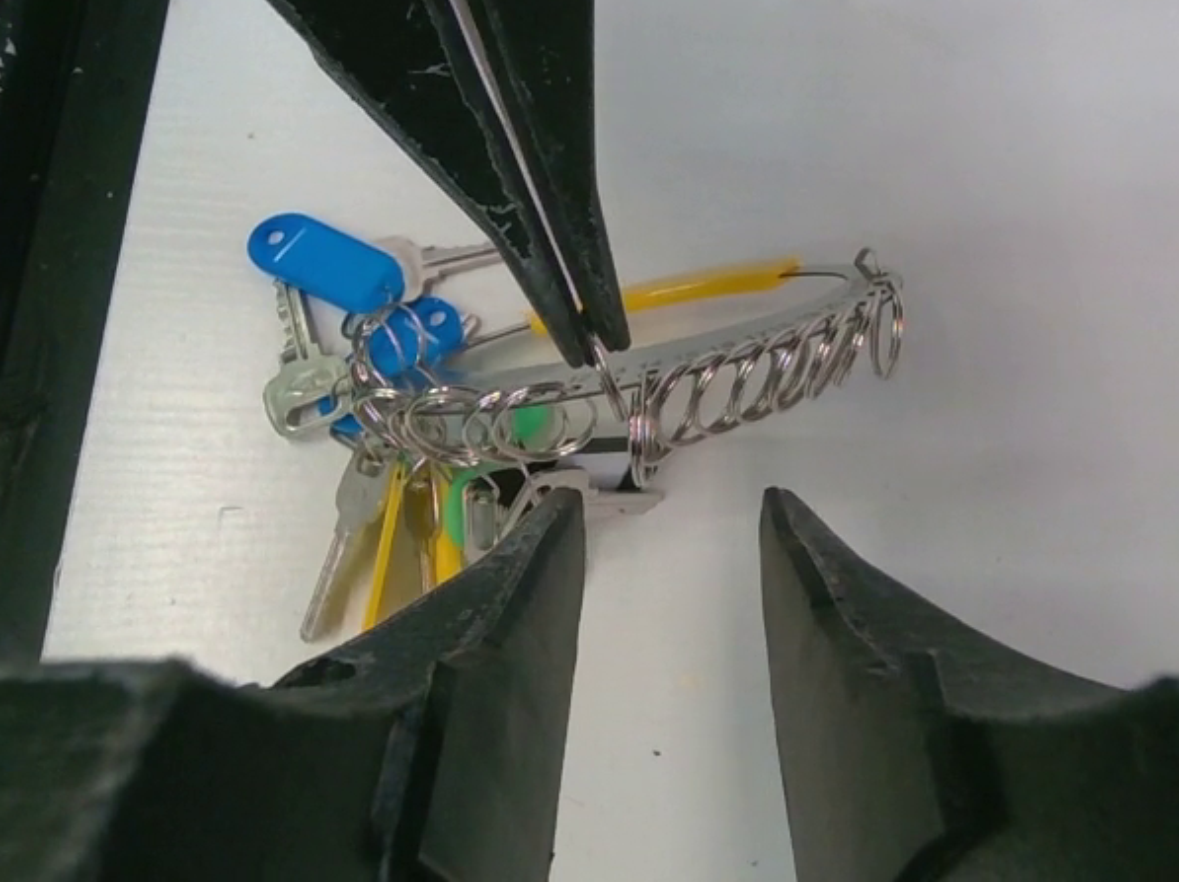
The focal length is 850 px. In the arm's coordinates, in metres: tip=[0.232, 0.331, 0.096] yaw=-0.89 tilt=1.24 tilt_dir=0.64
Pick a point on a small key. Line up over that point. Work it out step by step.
Small key: at (362, 486)
Going straight down, the gripper lands at: (633, 585)
Gap right in the image ~ -0.074 m
Gap up in the image ~ 0.024 m
Image right, in the arm's axes = (cos(yaw), sin(yaw)) = (cos(-0.89), sin(-0.89)) = (0.629, -0.777)
Image up, in the arm's axes = (-sin(yaw), cos(yaw)) = (0.777, 0.629)
Move = gap right * image right + gap up * image up = -0.074 * (0.629, -0.777) + 0.024 * (0.777, 0.629) = (-0.028, 0.073) m
Goal = tip + move = (0.232, 0.331) + (-0.028, 0.073) = (0.204, 0.404) m
Length of the move = sqrt((-0.028)**2 + 0.073**2) = 0.078 m
Already lined up (within 0.02 m)? 0.078 >= 0.02, so no
